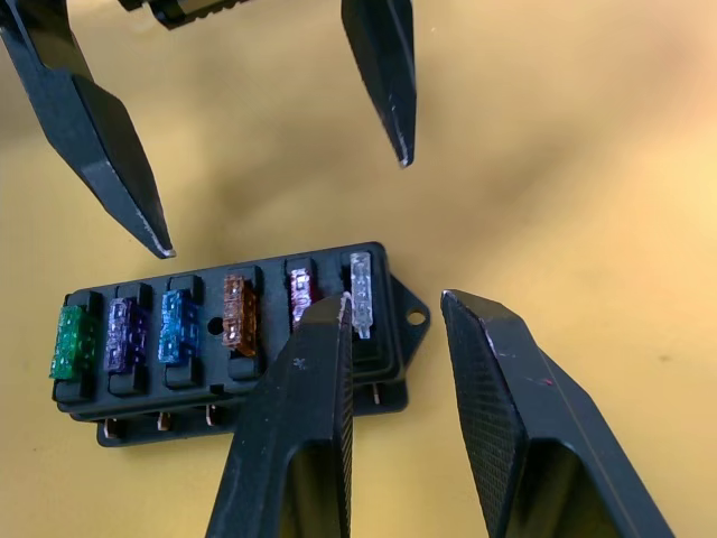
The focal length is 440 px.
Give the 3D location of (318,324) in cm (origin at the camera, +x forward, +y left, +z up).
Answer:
(7.7, 0.7, -1.0)

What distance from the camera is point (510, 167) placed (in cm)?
15.2

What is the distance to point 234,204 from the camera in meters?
0.159

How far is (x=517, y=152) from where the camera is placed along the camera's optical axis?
0.154 m

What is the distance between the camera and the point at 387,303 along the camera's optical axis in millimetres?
116

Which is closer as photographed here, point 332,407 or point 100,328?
point 332,407

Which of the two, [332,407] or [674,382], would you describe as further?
[674,382]

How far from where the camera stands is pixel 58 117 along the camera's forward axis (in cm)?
10.3

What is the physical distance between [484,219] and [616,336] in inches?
2.09

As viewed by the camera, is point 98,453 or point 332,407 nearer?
point 332,407

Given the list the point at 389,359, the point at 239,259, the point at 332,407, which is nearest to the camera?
the point at 332,407

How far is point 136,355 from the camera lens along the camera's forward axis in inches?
4.68

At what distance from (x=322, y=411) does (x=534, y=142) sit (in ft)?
0.436

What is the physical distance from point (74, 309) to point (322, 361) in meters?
0.090

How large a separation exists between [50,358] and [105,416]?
41mm

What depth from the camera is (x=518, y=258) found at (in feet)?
0.459

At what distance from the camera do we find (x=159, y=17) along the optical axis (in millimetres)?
126

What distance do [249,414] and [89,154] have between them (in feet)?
0.266

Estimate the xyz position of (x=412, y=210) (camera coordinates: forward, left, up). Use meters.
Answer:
(0.149, -0.019, 0.019)

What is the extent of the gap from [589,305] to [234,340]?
0.104m

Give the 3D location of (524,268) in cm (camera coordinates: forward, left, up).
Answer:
(13.8, -5.3, 0.0)

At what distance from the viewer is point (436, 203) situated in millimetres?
149

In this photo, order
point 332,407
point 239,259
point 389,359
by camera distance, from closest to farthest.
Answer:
point 332,407 < point 389,359 < point 239,259
